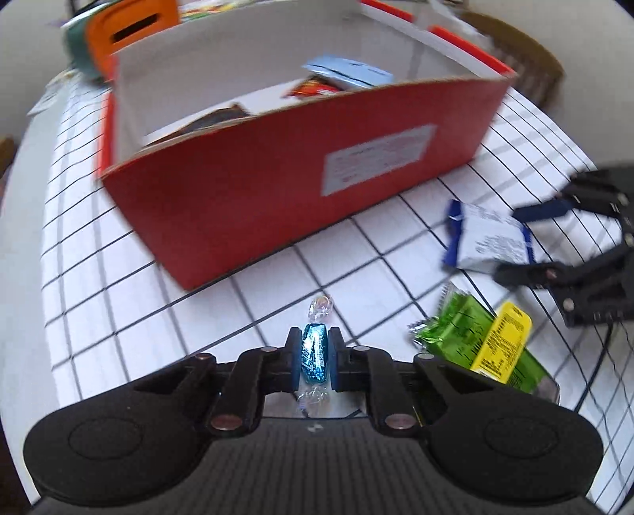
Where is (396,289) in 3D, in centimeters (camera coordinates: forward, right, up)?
(18.5, 5.3, -1.7)

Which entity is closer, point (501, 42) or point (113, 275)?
point (113, 275)

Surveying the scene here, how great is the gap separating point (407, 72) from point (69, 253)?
369mm

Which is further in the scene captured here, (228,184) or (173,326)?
(173,326)

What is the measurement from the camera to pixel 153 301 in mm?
178

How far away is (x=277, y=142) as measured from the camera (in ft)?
0.38

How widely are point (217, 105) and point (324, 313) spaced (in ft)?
0.82

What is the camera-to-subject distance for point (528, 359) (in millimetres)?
139

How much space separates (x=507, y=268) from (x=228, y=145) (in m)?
0.19

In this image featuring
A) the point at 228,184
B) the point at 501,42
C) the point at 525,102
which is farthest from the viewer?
the point at 501,42

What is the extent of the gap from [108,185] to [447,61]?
0.893 ft

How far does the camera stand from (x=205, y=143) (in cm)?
9.8

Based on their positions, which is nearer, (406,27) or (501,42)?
(406,27)

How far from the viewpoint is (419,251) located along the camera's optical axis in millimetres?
199

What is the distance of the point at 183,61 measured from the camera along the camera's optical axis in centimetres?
21.8

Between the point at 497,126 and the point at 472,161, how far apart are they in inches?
4.11

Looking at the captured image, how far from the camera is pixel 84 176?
0.24 metres

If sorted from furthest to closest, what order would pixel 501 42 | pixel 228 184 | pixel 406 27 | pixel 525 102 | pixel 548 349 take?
pixel 501 42 > pixel 525 102 > pixel 406 27 > pixel 548 349 > pixel 228 184

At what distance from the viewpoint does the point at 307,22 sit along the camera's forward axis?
9.52 inches

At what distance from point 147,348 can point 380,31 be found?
366 millimetres

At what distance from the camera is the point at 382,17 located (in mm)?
228

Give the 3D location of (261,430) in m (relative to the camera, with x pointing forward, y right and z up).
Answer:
(0.057, -0.011, -0.037)

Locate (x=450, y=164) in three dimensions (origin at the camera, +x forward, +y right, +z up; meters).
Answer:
(0.224, 0.116, 0.084)
